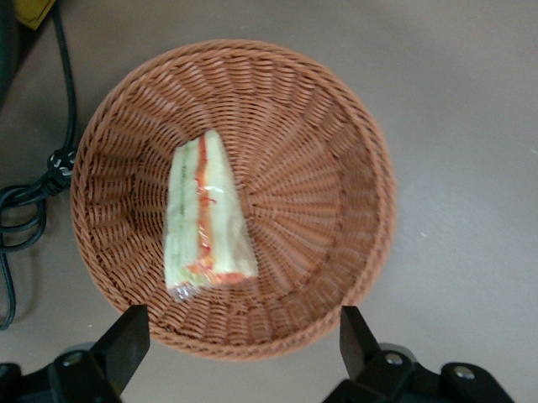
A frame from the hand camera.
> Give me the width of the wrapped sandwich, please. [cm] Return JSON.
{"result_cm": 6.5}
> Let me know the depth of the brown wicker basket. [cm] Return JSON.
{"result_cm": 32.6}
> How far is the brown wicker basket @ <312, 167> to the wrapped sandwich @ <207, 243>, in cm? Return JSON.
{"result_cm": 14.2}
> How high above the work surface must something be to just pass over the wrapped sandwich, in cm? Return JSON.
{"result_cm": 12.9}
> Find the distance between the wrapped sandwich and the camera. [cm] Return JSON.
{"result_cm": 23.5}
